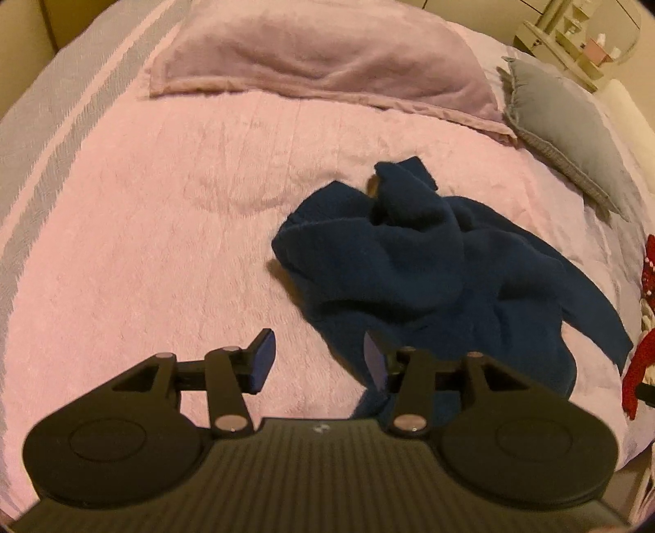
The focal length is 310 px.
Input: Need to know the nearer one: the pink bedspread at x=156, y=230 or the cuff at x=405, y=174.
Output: pink bedspread
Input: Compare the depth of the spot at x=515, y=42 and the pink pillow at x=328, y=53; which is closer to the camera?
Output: pink pillow at x=328, y=53
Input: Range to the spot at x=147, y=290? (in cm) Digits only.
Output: 26.9
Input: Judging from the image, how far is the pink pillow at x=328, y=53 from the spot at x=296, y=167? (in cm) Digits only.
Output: 22.0
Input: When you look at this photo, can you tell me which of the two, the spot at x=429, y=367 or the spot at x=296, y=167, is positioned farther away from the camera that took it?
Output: spot at x=296, y=167
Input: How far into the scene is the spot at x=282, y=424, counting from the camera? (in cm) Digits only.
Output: 6.1
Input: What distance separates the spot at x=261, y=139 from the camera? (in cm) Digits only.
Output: 37.3
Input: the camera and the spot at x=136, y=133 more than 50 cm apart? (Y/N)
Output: N
